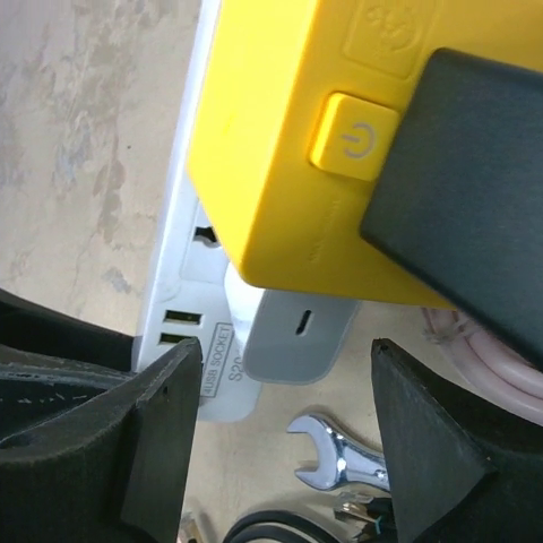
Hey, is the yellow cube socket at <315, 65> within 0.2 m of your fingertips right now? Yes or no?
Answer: yes
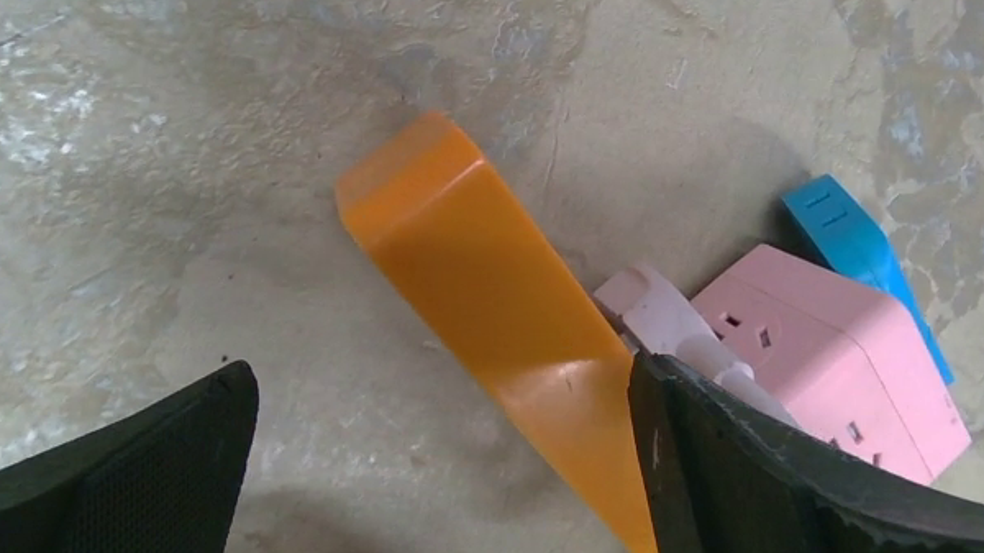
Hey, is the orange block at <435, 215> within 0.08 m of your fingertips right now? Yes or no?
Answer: yes
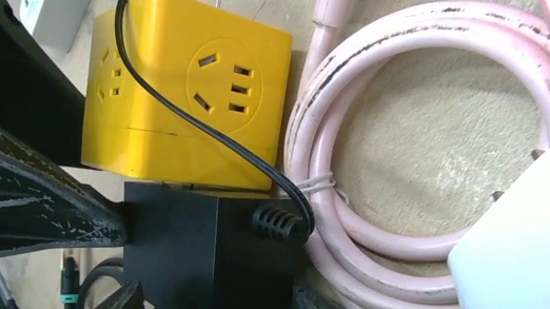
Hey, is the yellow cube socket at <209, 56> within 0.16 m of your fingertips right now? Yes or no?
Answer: yes
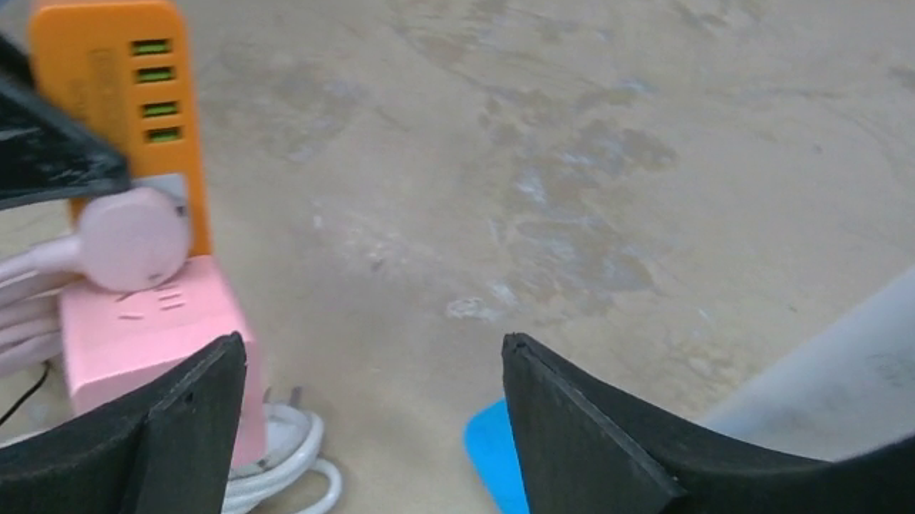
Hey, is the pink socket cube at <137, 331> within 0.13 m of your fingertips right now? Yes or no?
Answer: yes
